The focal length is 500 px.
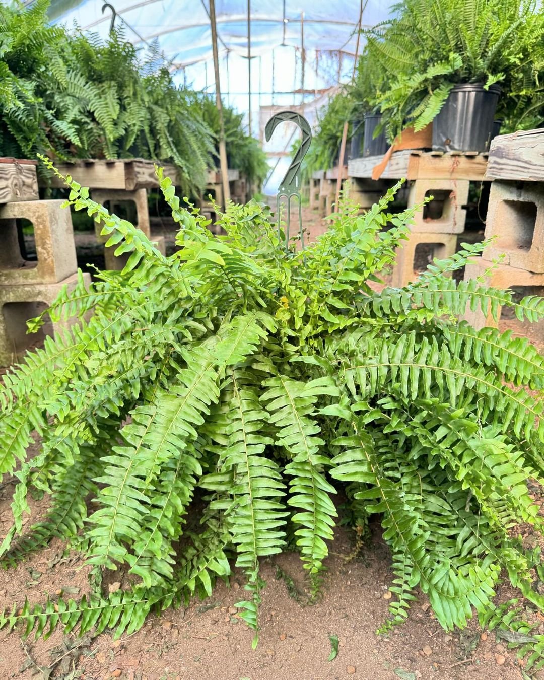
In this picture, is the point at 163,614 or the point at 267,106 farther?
the point at 267,106

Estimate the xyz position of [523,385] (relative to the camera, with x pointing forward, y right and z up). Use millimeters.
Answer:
(1479, 748, -134)

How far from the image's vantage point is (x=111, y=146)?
3537 millimetres

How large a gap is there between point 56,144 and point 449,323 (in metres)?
2.97

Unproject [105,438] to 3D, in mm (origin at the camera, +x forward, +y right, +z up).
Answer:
(1524, -510, -303)

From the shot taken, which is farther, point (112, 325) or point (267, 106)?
point (267, 106)

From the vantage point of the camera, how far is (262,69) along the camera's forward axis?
15.4 m

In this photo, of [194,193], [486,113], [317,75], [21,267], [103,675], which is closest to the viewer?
[103,675]

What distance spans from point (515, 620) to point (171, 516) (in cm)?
92

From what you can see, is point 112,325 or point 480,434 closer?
point 480,434

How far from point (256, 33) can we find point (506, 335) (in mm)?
12562

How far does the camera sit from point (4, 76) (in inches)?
106

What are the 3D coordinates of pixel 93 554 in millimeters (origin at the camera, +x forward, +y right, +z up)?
(1500, -538, -647)

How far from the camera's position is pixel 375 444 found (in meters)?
1.36

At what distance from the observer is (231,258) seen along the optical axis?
1.33 meters

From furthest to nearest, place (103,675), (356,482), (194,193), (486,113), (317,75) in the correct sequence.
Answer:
(317,75), (194,193), (486,113), (356,482), (103,675)

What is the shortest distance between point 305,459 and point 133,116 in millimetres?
3396

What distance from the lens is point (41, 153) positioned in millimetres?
3002

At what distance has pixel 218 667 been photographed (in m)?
1.24

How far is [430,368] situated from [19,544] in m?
1.34

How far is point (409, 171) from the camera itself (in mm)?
3404

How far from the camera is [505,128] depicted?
3.55 meters

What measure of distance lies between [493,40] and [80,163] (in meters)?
2.81
